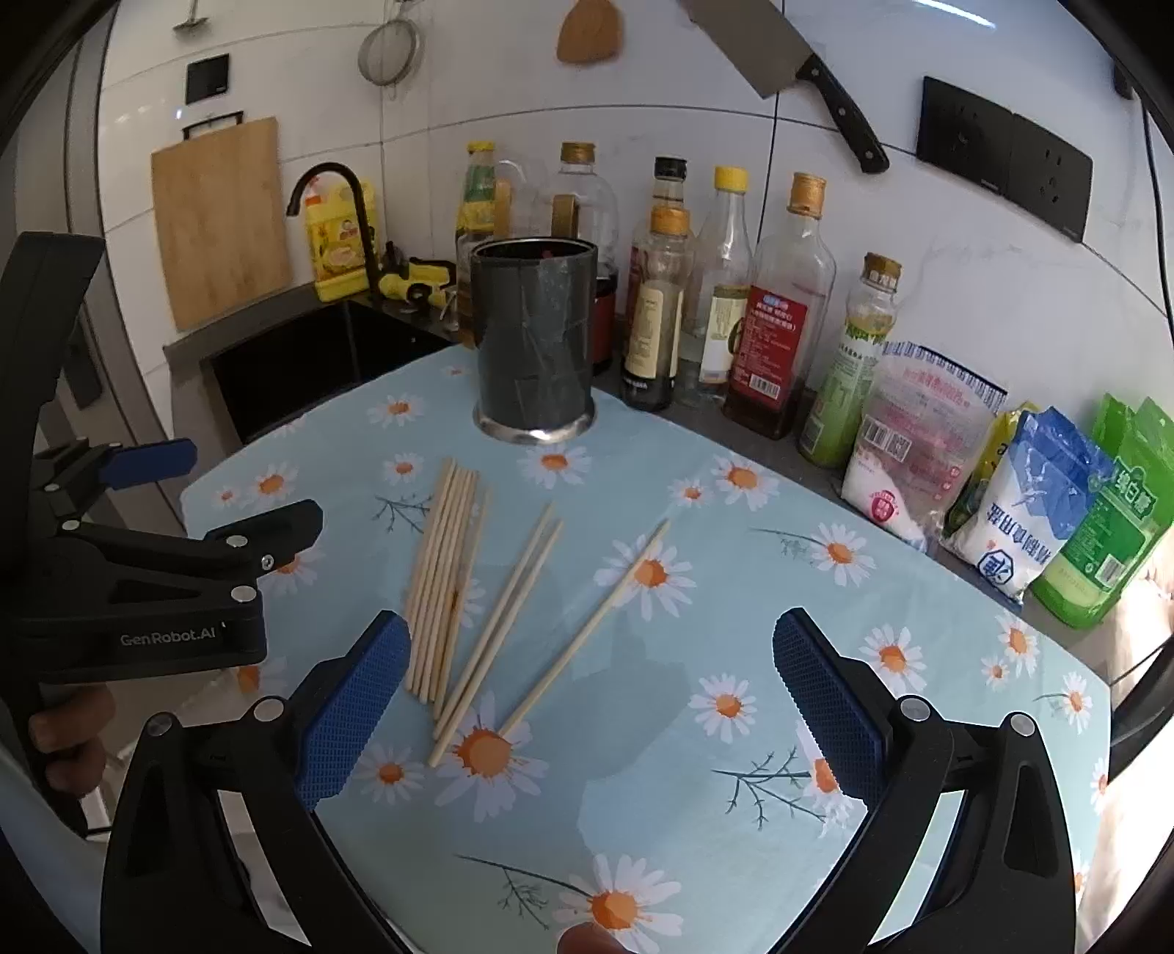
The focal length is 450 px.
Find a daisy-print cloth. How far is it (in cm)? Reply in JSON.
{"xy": [666, 800], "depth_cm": 18.4}
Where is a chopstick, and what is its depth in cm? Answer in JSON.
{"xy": [588, 627], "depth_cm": 26.0}
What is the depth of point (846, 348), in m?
0.33
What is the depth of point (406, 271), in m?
0.75
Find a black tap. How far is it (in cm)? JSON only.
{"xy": [323, 166], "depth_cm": 49.1}
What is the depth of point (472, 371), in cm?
49.8
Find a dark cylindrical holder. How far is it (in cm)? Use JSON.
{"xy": [532, 286], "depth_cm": 30.9}
